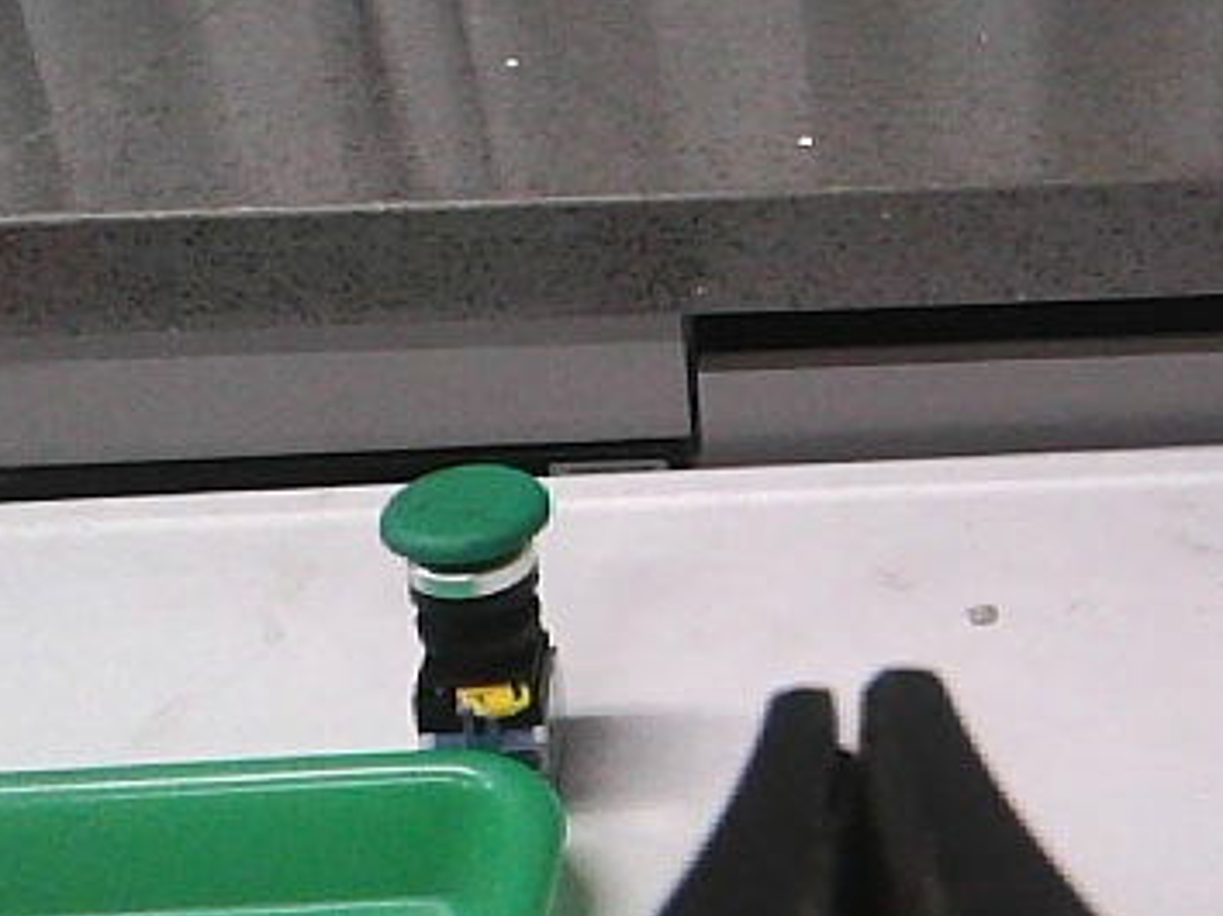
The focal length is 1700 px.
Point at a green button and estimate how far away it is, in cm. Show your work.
Position in the image: (454, 520)
Endpoints: (381, 516), (547, 516)
Apparent size = 547 - 381 = 166 px
Real size ~ 3.7 cm
Depth = focal length * real size / apparent size = 1700 * 3.7 / 166 = 37.9 cm
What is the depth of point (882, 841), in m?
0.09
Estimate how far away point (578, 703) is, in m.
0.45
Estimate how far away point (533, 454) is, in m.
0.57
